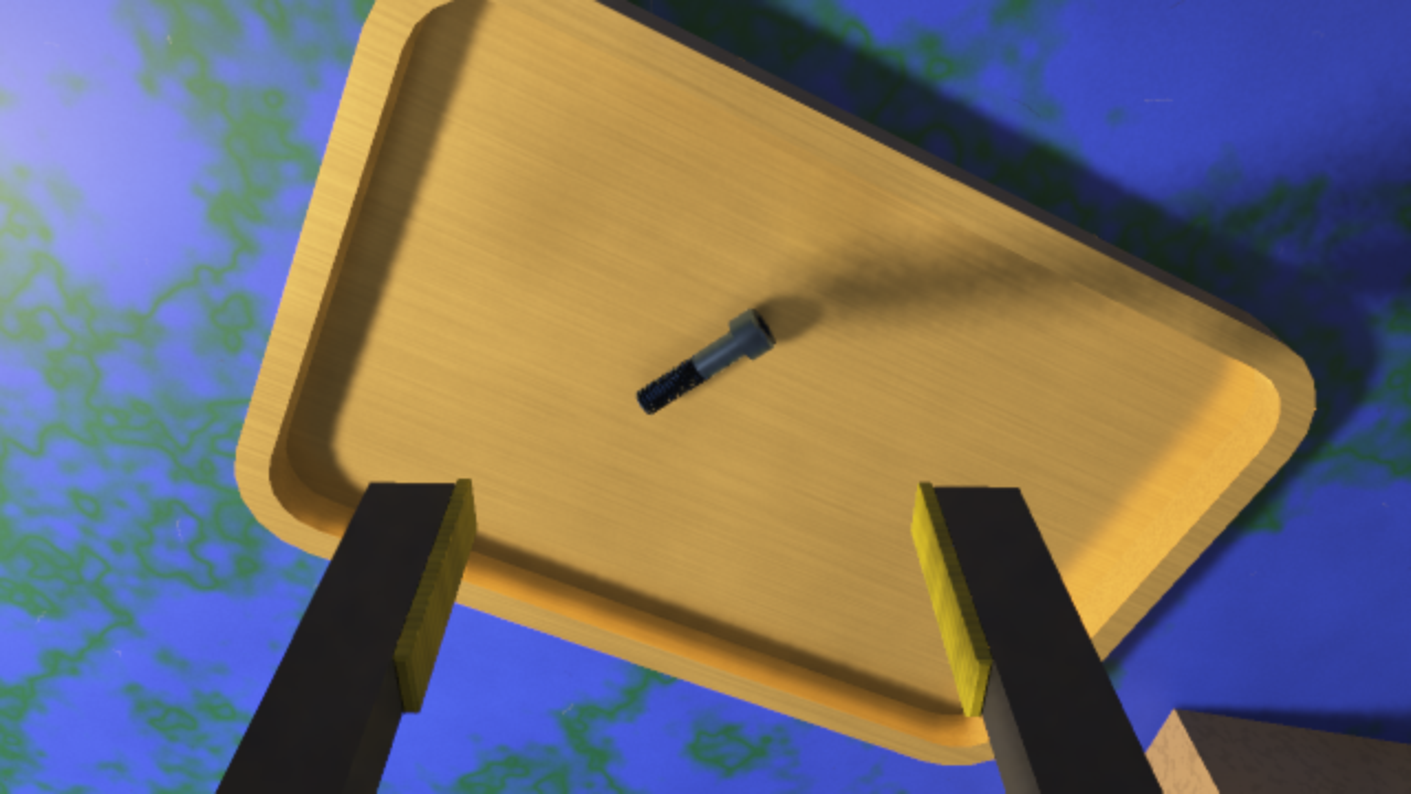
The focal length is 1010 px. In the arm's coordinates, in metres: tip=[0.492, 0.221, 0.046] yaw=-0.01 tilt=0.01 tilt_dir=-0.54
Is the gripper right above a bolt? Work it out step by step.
Bolt: pixel (711, 360)
Going straight down, the gripper lands at: (694, 360)
Error right in the picture ≈ 0.003 m
Error up in the picture ≈ 0.001 m
Picture right, in the arm's axes = (cos(yaw), sin(yaw)) = (cos(-0.01), sin(-0.01)) = (1.000, -0.010)
Picture up, in the arm's axes = (-sin(yaw), cos(yaw)) = (0.010, 1.000)
Move = error right × picture right + error up × picture up = 0.003 × (1.000, -0.010) + 0.001 × (0.010, 1.000) = (0.003, 0.001) m
Goal = tip + move = (0.492, 0.221) + (0.003, 0.001) = (0.495, 0.222) m
Distance to move = √(0.003² + 0.001²) = 0.003 m
Lined up (within 0.02 m)? 0.003 < 0.02, so yes
